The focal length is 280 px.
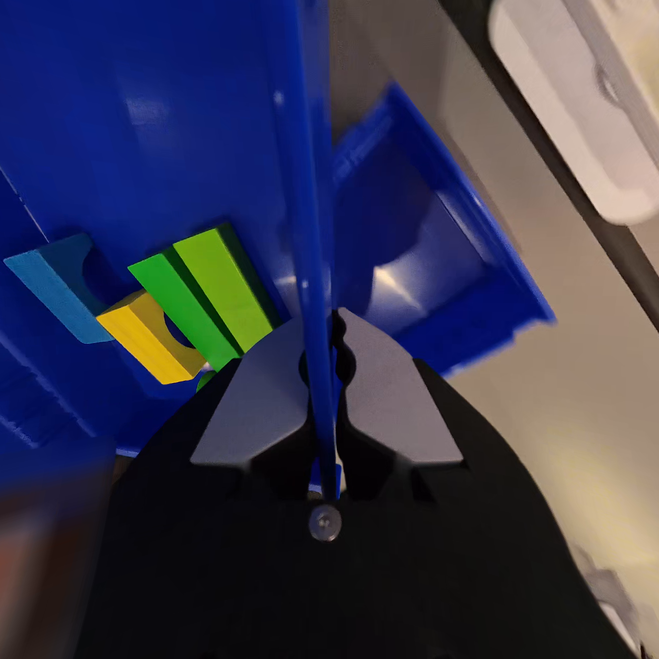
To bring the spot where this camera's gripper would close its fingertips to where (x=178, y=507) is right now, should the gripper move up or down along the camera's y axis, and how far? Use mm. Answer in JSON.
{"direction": "down", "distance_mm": 43}

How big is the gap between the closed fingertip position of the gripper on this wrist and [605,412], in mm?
437

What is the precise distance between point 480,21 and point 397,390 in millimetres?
322

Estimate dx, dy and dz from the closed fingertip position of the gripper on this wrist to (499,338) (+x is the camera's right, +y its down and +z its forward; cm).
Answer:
(15.4, 1.5, 10.3)

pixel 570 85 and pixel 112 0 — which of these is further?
pixel 570 85

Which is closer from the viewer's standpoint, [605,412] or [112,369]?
[112,369]

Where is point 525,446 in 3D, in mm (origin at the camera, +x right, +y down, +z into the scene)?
(293, 174, 412)

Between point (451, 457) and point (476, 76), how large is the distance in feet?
1.058

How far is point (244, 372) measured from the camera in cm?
9.1

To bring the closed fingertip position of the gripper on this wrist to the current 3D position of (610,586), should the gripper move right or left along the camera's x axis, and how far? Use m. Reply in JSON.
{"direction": "right", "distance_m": 0.575}

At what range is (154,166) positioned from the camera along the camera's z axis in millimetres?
143

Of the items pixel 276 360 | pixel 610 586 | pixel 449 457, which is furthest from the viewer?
pixel 610 586

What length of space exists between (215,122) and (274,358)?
115 millimetres

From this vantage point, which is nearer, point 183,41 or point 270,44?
point 270,44

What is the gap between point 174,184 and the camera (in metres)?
0.146

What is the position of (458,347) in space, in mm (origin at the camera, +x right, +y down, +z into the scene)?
(129, 18, 278)

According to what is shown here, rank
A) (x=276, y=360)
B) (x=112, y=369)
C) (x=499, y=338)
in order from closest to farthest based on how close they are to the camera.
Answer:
(x=276, y=360), (x=112, y=369), (x=499, y=338)

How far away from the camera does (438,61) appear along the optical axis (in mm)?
242

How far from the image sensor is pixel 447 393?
8.3 cm

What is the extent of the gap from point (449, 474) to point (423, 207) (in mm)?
295

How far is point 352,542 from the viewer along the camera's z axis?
48 millimetres

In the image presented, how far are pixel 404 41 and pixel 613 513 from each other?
27.15 inches

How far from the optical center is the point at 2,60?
12.9 centimetres

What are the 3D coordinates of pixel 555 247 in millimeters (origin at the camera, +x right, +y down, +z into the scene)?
(236, -85, 288)

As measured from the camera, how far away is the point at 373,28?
0.241 m

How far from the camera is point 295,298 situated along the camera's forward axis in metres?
0.165

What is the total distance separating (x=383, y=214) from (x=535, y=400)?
0.321 m
